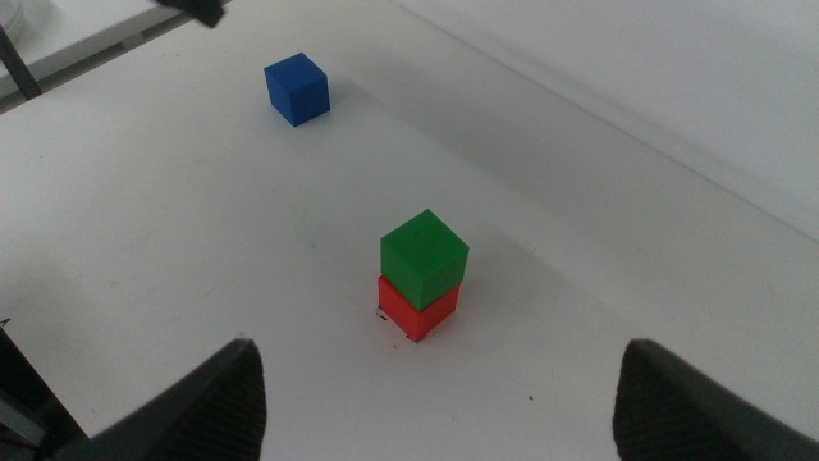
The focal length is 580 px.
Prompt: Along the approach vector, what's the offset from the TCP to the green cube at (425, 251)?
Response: 30.5 centimeters

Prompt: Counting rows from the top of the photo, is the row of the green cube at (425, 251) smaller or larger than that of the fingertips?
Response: smaller

